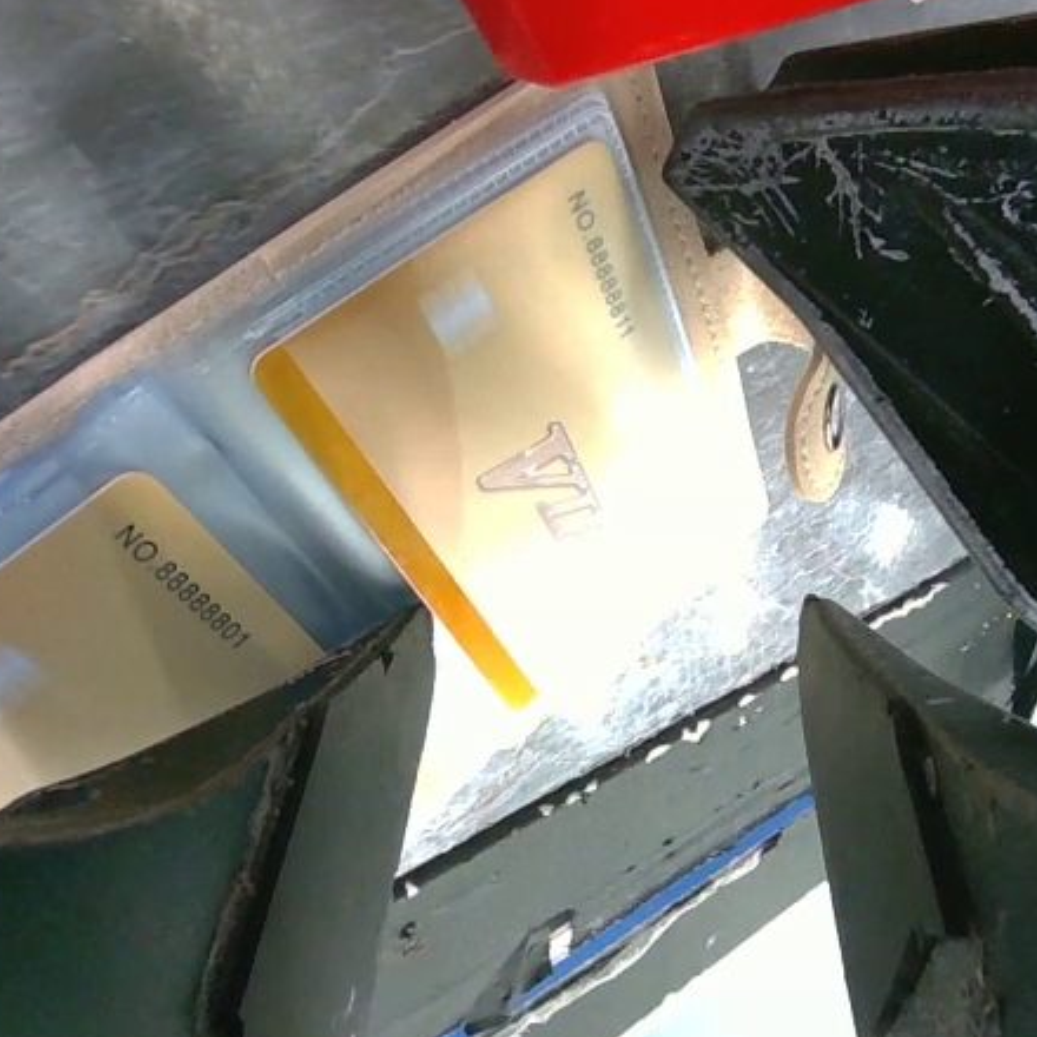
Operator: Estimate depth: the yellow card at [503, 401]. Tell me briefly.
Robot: In this image, the depth of the yellow card at [503, 401] is roughly 139 millimeters.
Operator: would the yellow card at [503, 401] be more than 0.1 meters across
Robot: No
